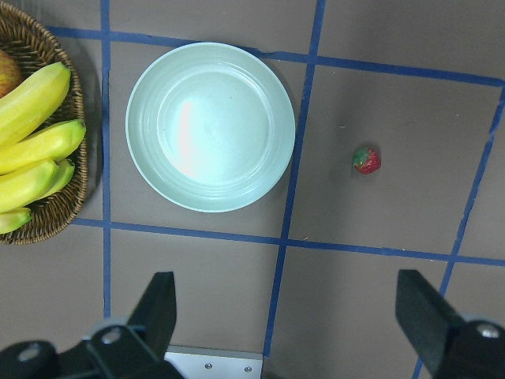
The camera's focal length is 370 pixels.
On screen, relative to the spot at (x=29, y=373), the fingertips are higher.
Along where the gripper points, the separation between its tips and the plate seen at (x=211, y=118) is 30.1 cm.
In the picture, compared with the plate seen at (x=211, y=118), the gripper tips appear lower.
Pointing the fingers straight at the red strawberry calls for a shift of 10.9 cm to the right and 1.6 cm up.
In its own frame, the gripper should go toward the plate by 7.5 cm to the left and 6.3 cm up.
